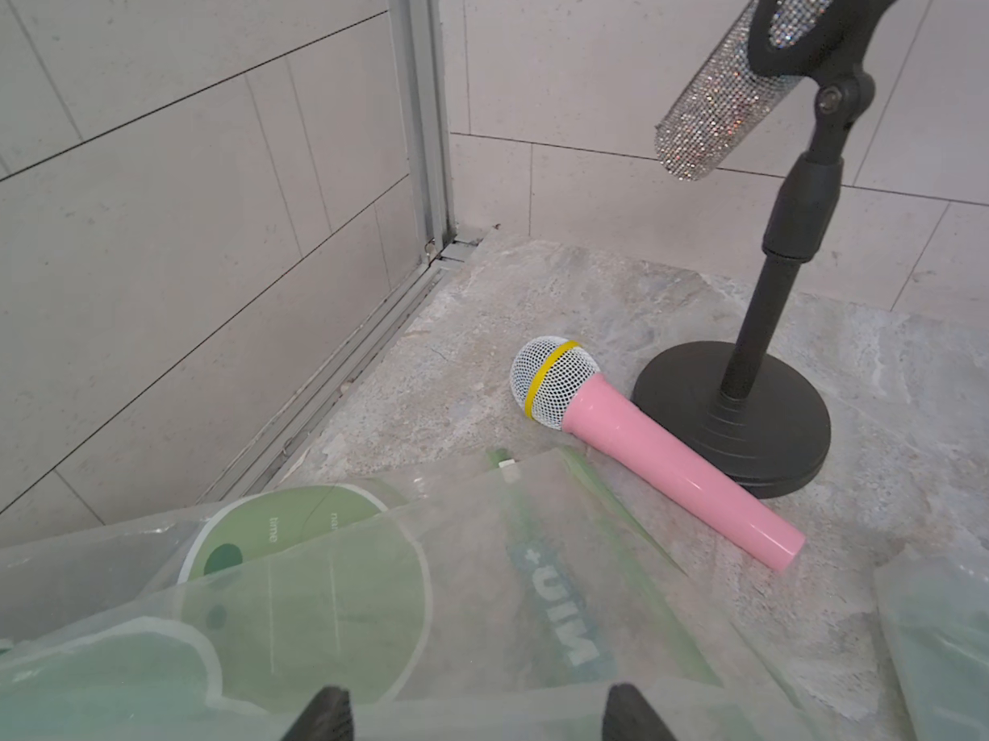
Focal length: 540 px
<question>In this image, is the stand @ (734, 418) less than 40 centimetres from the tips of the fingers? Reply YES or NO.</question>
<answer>YES.</answer>
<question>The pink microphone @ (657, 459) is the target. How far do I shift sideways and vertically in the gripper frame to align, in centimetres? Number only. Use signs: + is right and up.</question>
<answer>(9.3, -6.8)</answer>
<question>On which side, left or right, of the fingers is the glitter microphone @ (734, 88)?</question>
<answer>right</answer>
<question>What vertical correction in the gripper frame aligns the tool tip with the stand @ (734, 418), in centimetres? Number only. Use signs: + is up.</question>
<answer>-6.4</answer>
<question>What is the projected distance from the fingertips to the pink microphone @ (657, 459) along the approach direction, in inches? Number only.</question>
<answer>7.0</answer>
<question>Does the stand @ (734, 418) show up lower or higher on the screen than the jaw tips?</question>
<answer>Higher.</answer>
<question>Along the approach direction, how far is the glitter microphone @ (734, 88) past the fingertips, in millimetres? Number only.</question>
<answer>212</answer>
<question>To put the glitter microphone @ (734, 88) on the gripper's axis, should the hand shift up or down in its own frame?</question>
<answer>up</answer>
